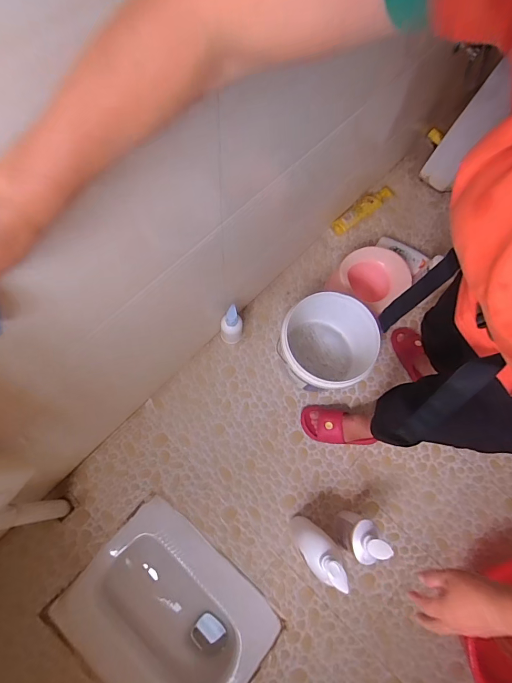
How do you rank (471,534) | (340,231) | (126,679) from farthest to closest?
(340,231) > (471,534) > (126,679)

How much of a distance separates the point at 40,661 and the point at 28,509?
0.430 metres

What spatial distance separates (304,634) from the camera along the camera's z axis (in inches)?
39.25

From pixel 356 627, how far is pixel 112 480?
76.8 centimetres

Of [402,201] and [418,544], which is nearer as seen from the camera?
[418,544]

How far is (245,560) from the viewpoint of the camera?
1046 mm

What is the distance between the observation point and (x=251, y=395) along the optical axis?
1182mm

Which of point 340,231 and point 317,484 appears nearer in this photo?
point 317,484

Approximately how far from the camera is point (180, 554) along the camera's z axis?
104.2 centimetres

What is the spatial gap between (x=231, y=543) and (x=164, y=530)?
0.644 ft

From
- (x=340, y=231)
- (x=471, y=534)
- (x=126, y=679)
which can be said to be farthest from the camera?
(x=340, y=231)

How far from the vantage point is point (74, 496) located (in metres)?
1.071

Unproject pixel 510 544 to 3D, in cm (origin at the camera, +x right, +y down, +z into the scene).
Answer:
(72.2, 57.7, 108.9)

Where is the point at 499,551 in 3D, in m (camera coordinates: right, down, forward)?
(0.681, 0.588, 1.072)

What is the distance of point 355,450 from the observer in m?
1.149

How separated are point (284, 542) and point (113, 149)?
1069mm

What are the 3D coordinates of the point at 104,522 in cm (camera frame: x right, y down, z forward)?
(-42.4, 50.6, 105.0)

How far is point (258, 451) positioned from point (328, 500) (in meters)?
0.245

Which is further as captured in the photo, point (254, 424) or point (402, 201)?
point (402, 201)

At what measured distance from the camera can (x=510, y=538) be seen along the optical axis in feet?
3.597

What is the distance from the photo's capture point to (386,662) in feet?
3.208

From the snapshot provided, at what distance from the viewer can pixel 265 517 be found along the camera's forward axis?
108.4 cm

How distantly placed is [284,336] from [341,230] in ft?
1.907
